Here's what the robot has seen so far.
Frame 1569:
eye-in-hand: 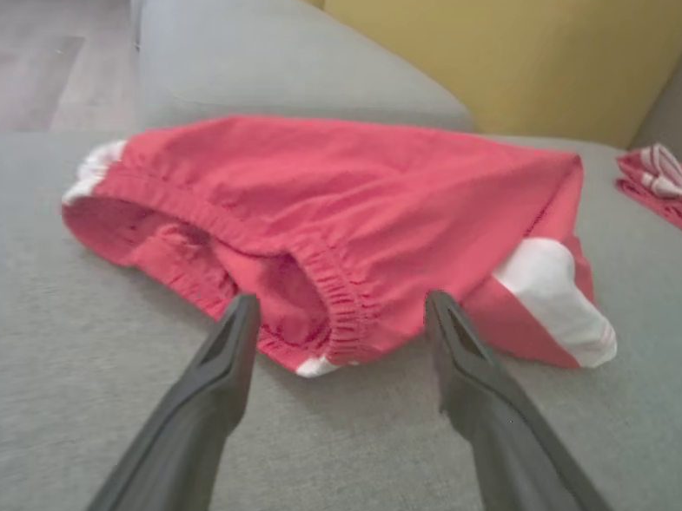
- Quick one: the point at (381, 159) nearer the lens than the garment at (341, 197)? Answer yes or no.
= no
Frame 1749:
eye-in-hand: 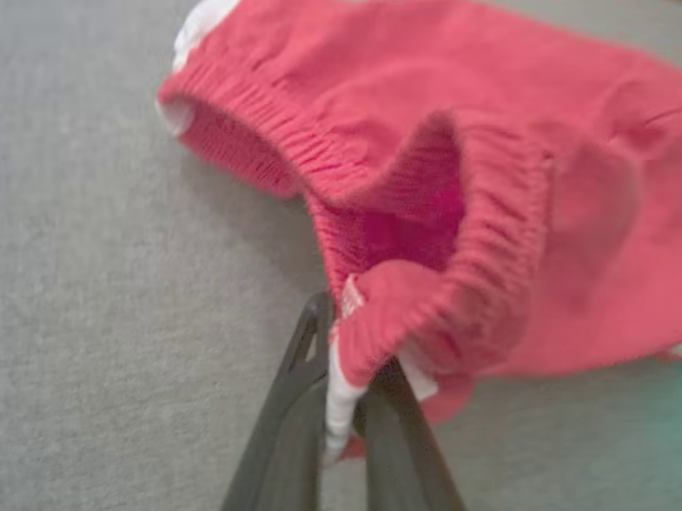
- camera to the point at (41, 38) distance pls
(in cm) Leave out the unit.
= 18.6
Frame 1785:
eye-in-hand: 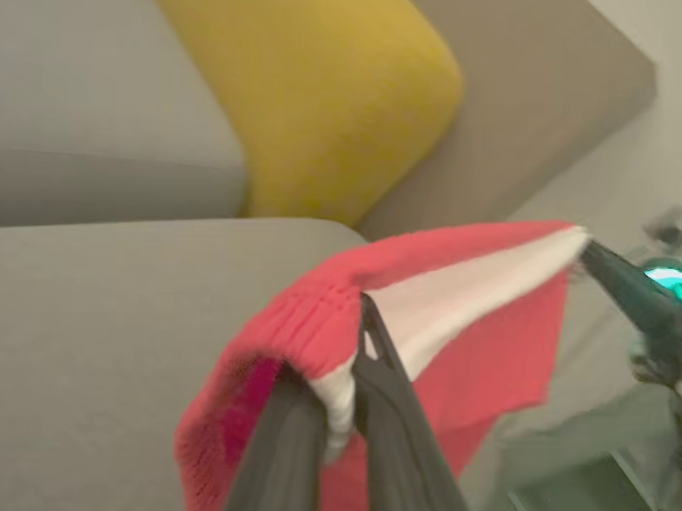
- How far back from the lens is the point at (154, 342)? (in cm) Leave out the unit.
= 38.3
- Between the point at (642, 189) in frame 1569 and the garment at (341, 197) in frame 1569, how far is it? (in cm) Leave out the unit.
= 38.8
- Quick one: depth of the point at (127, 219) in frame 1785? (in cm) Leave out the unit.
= 62.8
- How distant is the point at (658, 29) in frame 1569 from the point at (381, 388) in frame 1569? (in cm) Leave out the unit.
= 84.3
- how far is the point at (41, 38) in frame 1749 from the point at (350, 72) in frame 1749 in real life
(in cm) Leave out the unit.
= 14.1
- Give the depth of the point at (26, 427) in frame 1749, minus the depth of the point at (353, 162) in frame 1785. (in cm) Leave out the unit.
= -67.3
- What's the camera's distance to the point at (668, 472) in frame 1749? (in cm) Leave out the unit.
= 18.5
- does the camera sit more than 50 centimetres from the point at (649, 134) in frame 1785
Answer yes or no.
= yes
